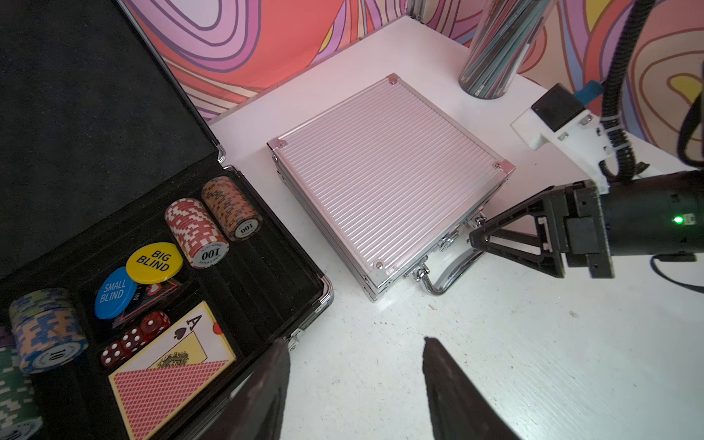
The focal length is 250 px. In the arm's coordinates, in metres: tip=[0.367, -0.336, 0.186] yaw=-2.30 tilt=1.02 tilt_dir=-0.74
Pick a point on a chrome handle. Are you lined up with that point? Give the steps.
Chrome handle: pixel (468, 260)
Where the gripper would land, going straight down: (349, 370)
Error right in the picture ≈ 0.138 m
Error up in the picture ≈ 0.105 m
Picture right, in the arm's axes = (cos(yaw), sin(yaw)) = (cos(-2.30), sin(-2.30)) = (-0.666, -0.746)
Picture up, in the arm's axes = (-sin(yaw), cos(yaw)) = (0.746, -0.666)
Move = error right × picture right + error up × picture up = 0.138 × (-0.666, -0.746) + 0.105 × (0.746, -0.666) = (-0.014, -0.173) m
Target = tip + move = (0.367, -0.336) + (-0.014, -0.173) = (0.353, -0.509) m
Length of the move = √((-0.014)² + (-0.173)²) = 0.174 m
Lined up (within 0.02 m)? 0.174 ≥ 0.02, so no
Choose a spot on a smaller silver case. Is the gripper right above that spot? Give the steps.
Smaller silver case: pixel (387, 171)
Where the gripper would land, going straight down: (349, 370)
Error right in the picture ≈ 0.040 m
Error up in the picture ≈ 0.178 m
Picture right, in the arm's axes = (cos(yaw), sin(yaw)) = (cos(-2.30), sin(-2.30)) = (-0.666, -0.746)
Picture up, in the arm's axes = (-sin(yaw), cos(yaw)) = (0.746, -0.666)
Move = error right × picture right + error up × picture up = 0.040 × (-0.666, -0.746) + 0.178 × (0.746, -0.666) = (0.106, -0.148) m
Target = tip + move = (0.367, -0.336) + (0.106, -0.148) = (0.473, -0.484) m
Length of the move = √(0.106² + (-0.148)²) = 0.182 m
Lined up (within 0.02 m)? 0.182 ≥ 0.02, so no
